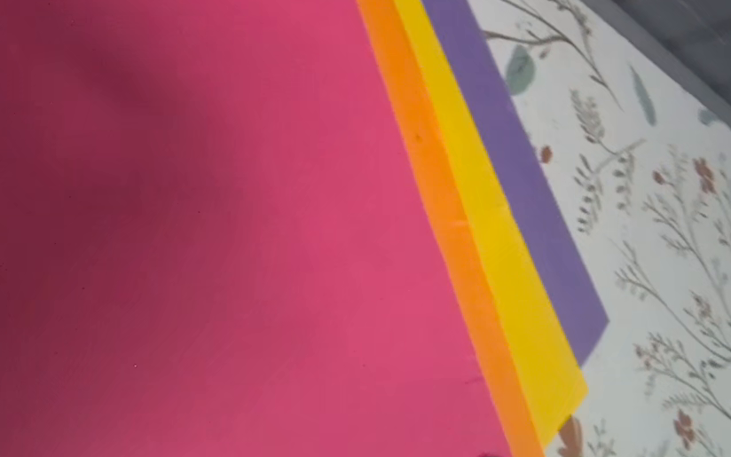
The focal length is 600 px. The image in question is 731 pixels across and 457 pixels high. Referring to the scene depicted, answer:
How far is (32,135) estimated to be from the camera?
0.122 metres

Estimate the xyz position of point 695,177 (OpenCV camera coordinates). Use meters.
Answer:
(0.155, -0.028, 0.364)

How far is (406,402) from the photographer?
0.197m

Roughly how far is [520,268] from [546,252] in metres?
0.021

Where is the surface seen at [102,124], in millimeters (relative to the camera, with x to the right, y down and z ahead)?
(-63, -23, 135)

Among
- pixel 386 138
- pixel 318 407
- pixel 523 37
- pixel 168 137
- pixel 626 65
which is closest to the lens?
pixel 168 137

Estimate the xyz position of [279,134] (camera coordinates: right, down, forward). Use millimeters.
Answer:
(-25, -26, 175)

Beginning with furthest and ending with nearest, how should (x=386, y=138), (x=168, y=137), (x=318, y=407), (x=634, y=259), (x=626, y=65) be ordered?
1. (x=626, y=65)
2. (x=634, y=259)
3. (x=386, y=138)
4. (x=318, y=407)
5. (x=168, y=137)

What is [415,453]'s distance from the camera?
196mm

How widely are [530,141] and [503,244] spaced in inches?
1.87

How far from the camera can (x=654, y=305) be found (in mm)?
313

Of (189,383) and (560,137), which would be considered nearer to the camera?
(189,383)

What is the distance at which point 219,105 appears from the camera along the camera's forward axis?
0.161 metres

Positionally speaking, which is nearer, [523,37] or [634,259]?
[523,37]

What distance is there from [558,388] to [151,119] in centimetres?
17.5

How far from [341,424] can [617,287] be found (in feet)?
0.525

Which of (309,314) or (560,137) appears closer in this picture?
(309,314)

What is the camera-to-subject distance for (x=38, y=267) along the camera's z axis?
0.120m

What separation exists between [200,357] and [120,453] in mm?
28

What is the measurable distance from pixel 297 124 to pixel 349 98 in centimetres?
2.4

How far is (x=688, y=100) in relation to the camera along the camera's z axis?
375 mm

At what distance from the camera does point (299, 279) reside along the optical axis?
0.571 ft

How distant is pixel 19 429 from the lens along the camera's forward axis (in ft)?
0.377
